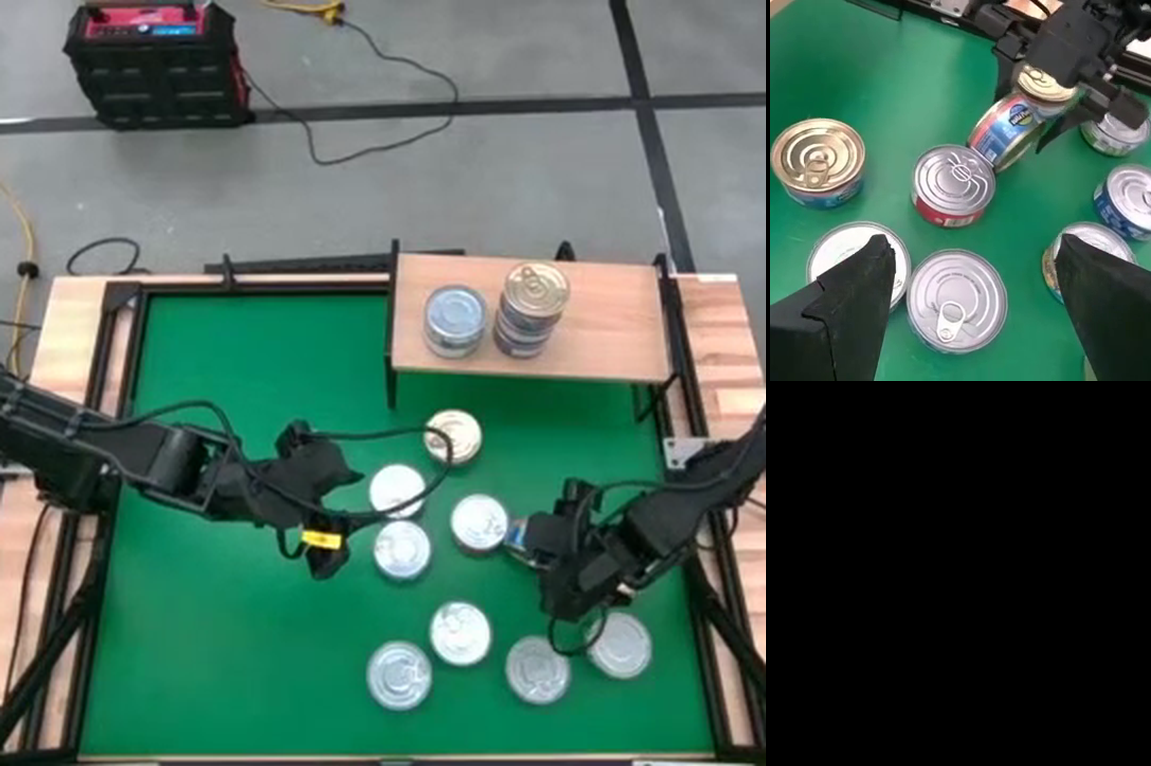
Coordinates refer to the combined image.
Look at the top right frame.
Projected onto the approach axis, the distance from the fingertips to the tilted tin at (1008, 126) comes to 25.0 cm.
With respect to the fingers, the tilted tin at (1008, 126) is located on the right.
